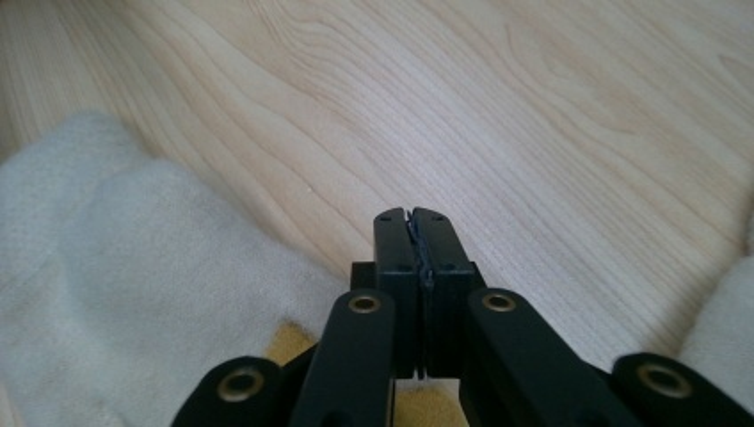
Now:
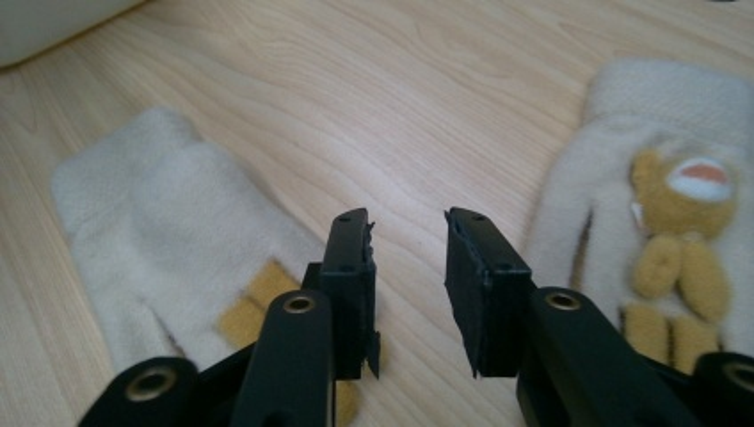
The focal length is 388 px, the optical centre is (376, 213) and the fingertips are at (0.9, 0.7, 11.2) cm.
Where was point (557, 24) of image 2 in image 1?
[716, 56]
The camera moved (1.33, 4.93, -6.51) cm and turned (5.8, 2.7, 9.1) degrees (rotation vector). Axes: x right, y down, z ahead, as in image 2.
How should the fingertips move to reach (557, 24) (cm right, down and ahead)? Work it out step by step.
Match in image 1: (716, 56)
Lens distortion: small
Without the rotation = (716, 56) rotated by (-5.8, -2.7, -9.1) degrees = (649, 59)
Disparity in x = 649 - 557 = 92 px
Pixels from centre = 649 - 376 = 273 px
Depth = (focal length * move right - pixels from centre * move ahead) / disparity = (388 * 1.33 - 273 * (-6.51)) / 92 = (516.04 - (-1777.23)) / 92 = 2293.27 / 92 = 24.9 cm
Right of the camera ~ 11.8 cm
Down from the camera ~ -12.3 cm
From the fingertips = (right, down, depth) - fingertips = (11.8, -12.3, 24.9) - (0.9, 0.7, 11.2) = (10.9, -13.0, 13.7) cm
Between the fingers? no
